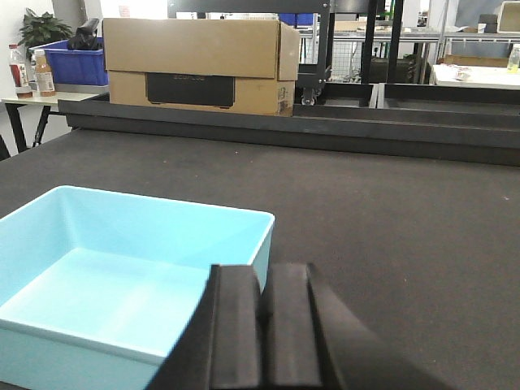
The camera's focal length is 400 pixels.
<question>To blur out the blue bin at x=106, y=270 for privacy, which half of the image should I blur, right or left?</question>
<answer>left</answer>
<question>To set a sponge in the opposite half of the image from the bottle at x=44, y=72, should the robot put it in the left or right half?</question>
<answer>right</answer>
